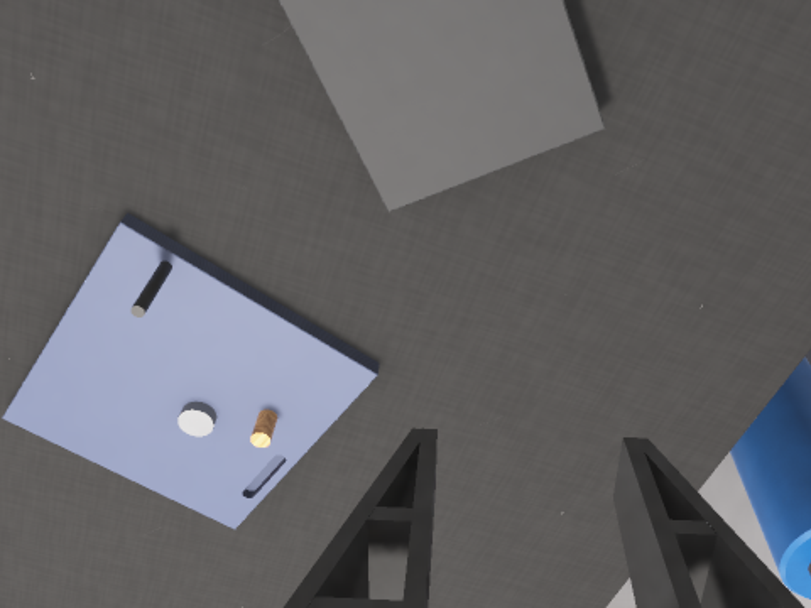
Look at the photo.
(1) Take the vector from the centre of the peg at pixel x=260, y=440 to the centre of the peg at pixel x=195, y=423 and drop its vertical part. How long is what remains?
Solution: 4.2 cm
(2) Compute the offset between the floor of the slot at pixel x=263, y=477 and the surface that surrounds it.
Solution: 0.7 cm
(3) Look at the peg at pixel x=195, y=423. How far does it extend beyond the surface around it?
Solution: 0.8 cm
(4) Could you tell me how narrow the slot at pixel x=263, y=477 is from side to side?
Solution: 0.8 cm
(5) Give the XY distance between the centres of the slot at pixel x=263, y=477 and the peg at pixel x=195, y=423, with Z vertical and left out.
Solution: 6.2 cm
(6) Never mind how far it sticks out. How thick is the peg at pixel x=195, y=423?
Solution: 2.1 cm
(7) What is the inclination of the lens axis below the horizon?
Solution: 56°
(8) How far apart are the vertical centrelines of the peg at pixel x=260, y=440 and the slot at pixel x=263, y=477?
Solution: 5.2 cm
